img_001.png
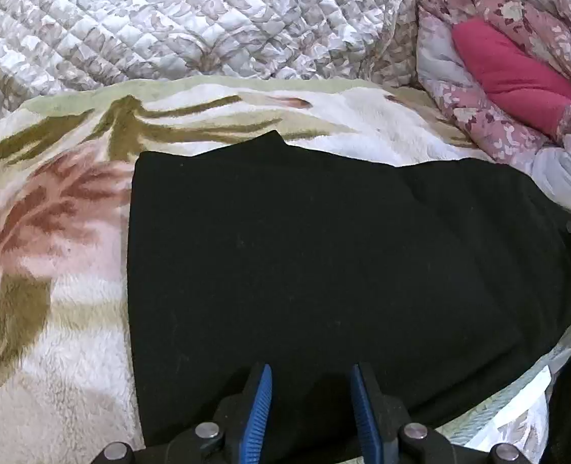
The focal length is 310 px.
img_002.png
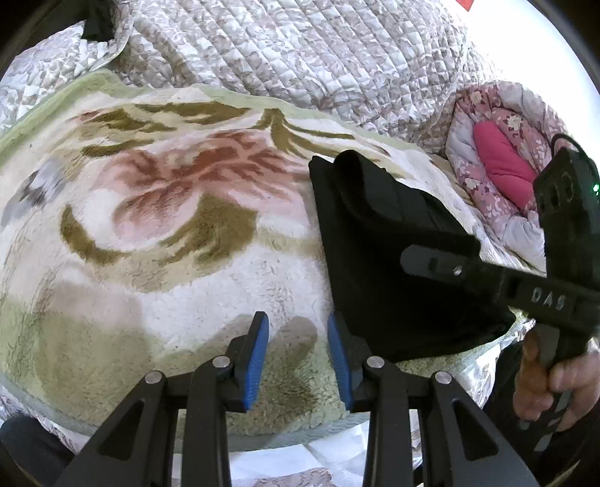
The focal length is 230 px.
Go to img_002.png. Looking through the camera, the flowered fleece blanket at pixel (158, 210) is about 6.2 inches away.
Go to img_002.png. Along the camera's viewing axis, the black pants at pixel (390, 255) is 6.2 inches out.
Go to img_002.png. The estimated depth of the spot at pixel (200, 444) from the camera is 1.6 inches.
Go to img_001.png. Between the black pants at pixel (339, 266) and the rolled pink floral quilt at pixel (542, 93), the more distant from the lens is the rolled pink floral quilt.
